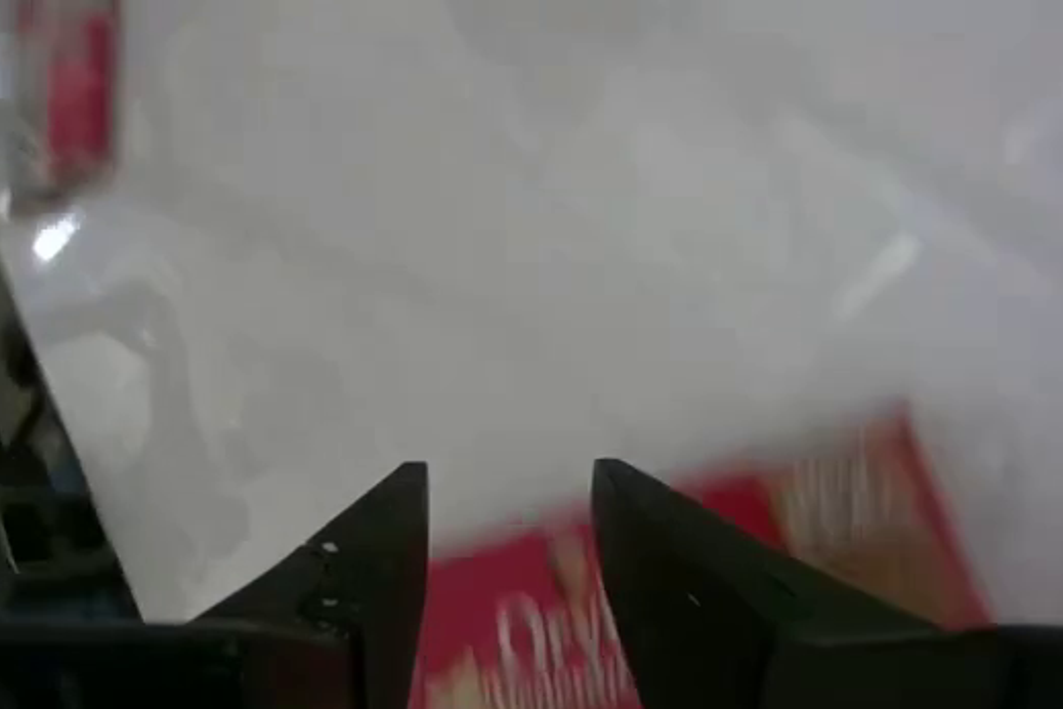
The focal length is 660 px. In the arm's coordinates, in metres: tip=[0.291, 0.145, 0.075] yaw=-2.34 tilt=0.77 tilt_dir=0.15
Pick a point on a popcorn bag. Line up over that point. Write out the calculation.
Popcorn bag: pixel (519, 675)
Where the gripper would land: (667, 463)
Offset right in the image ≈ -0.033 m
Offset up in the image ≈ -0.055 m
Image right, in the arm's axes = (cos(yaw), sin(yaw)) = (cos(-2.34), sin(-2.34)) = (-0.696, -0.718)
Image up, in the arm's axes = (-sin(yaw), cos(yaw)) = (0.718, -0.696)
Move = offset right · image right + offset up · image up = -0.033 · (-0.696, -0.718) + (-0.055) · (0.718, -0.696) = (-0.017, 0.062) m
Goal = tip + move = (0.291, 0.145) + (-0.017, 0.062) = (0.274, 0.207) m
Length of the move = √((-0.017)² + 0.062²) = 0.064 m
Lined up before the move (within 0.02 m)? 0.064 ≥ 0.02, so no
